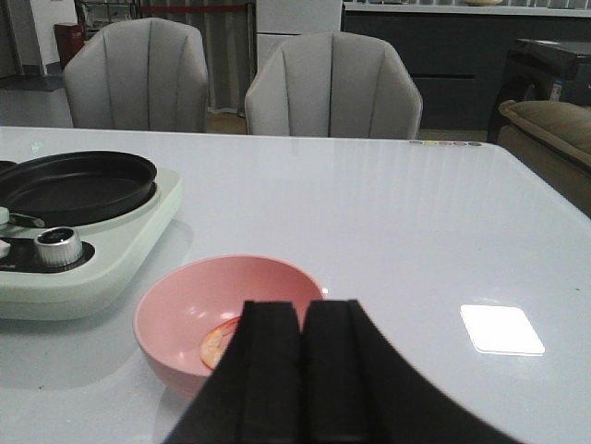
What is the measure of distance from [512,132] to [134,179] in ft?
4.82

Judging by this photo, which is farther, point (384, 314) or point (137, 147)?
point (137, 147)

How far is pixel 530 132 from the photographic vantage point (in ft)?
4.98

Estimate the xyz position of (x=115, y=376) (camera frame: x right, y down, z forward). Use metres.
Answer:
(-0.132, 0.124, 0.343)

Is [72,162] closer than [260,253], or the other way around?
[260,253]

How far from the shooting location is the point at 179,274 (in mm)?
363

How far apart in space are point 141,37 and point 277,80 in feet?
2.00

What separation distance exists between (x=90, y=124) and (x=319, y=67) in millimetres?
833

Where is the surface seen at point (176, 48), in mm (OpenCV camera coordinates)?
(-390, -547, 1540)

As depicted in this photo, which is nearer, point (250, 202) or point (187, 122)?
point (250, 202)

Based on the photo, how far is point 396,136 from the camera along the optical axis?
1.26 metres

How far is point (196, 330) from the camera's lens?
1.191 feet

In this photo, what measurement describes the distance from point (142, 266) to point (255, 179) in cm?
26.8

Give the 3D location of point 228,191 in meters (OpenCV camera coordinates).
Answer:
(-0.094, -0.029, 0.662)

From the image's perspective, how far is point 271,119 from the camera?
1.28 meters

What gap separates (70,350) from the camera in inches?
14.40

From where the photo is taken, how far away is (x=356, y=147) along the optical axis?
2.828 ft

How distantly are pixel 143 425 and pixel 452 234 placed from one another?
1.334ft

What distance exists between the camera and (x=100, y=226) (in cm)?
42.6

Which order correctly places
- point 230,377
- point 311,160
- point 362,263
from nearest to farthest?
point 230,377 < point 362,263 < point 311,160

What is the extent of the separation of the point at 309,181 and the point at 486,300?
13.04 inches

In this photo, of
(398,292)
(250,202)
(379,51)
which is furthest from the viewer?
(379,51)

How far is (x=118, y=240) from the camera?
0.41 metres
